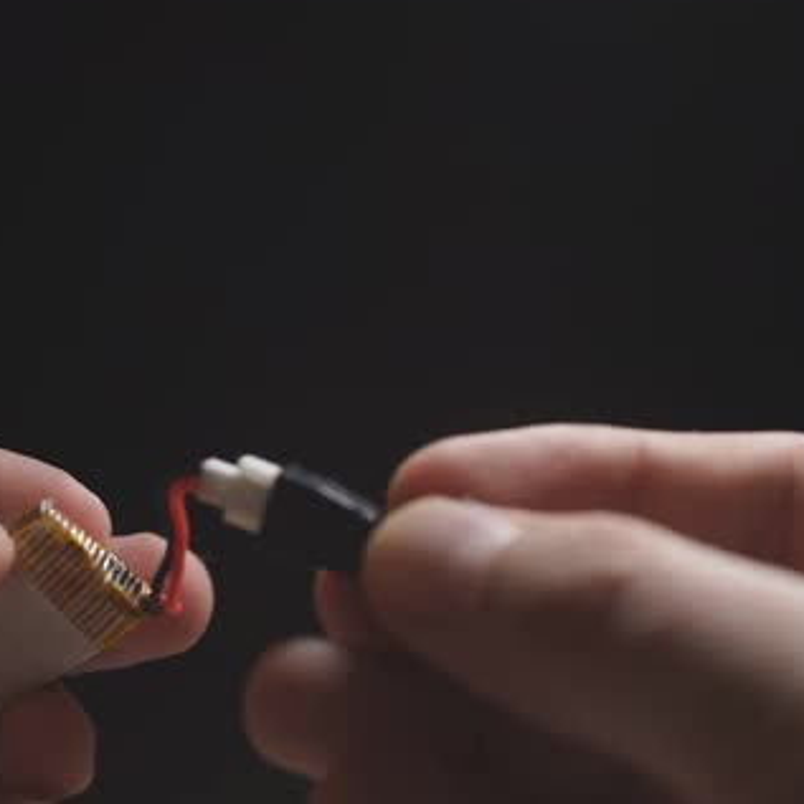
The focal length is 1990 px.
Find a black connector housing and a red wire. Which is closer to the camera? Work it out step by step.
Black connector housing: pixel (318, 521), depth: about 24.4 cm
Red wire: pixel (176, 544), depth: about 27.2 cm
Comparison: 24.4 < 27.2
Answer: black connector housing
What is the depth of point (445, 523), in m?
0.232
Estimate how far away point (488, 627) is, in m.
0.226
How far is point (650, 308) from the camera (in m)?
0.368
